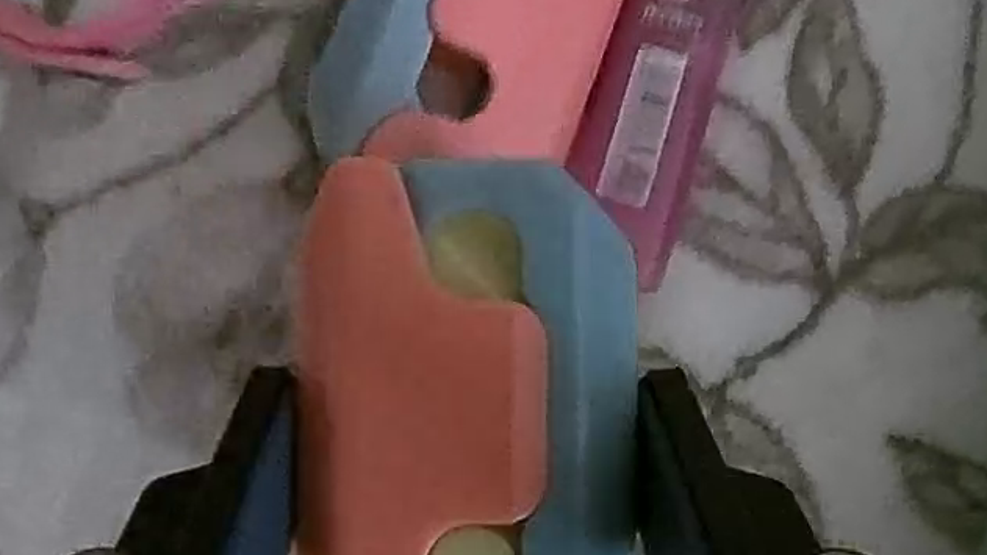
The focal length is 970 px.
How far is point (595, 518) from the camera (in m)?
0.101
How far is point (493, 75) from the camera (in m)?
0.142
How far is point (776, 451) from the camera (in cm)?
13.9
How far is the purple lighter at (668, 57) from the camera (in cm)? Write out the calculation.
Actual span ≈ 1.9 cm
Endpoints: (610, 40), (721, 73)
Span in pixels = √((721 - 610)² + (73 - 40)²) = 116 px
Distance = focal length × actual span / span in pixels = 970 × 1.9 / 116 = 15.9 cm
